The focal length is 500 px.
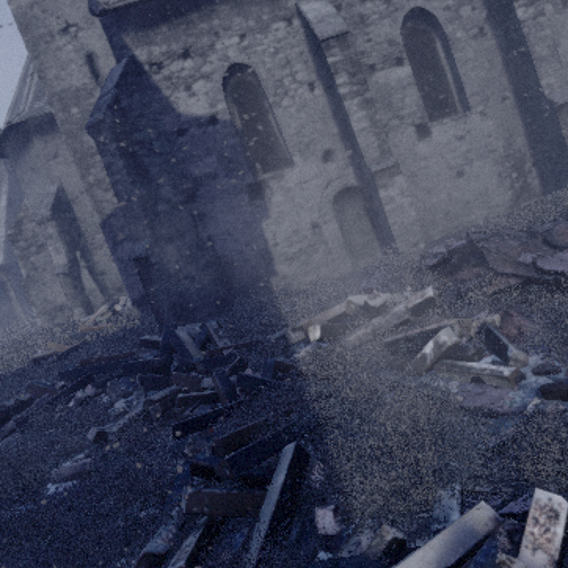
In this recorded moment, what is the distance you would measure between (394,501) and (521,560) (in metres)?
1.09

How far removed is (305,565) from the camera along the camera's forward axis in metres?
3.60

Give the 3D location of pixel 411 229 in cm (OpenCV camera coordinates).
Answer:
(271, -117, 1032)

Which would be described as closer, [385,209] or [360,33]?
[385,209]

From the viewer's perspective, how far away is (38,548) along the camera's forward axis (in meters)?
5.22

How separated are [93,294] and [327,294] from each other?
10.9 metres

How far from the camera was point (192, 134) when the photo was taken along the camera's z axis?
1119 cm

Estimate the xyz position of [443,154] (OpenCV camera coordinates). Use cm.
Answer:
(383, -313, 1147)

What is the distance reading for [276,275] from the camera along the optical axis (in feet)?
39.0

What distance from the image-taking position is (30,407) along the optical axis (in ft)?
30.7

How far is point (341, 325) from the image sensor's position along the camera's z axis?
7.32m

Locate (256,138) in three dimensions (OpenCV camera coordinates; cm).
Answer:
(-62, -345, 1158)

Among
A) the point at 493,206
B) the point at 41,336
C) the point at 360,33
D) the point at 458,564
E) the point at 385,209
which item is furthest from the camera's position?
the point at 41,336

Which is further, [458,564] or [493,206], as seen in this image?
[493,206]

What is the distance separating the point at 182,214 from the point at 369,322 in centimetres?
587

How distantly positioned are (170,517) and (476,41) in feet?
37.5

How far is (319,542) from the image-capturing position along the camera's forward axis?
3899mm

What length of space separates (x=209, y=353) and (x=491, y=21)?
985 cm

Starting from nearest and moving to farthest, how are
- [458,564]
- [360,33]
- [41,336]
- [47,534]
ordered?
[458,564] → [47,534] → [360,33] → [41,336]

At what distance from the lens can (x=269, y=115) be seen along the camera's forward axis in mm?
11480

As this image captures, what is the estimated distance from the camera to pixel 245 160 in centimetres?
1135

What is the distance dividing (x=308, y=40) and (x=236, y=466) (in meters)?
9.51
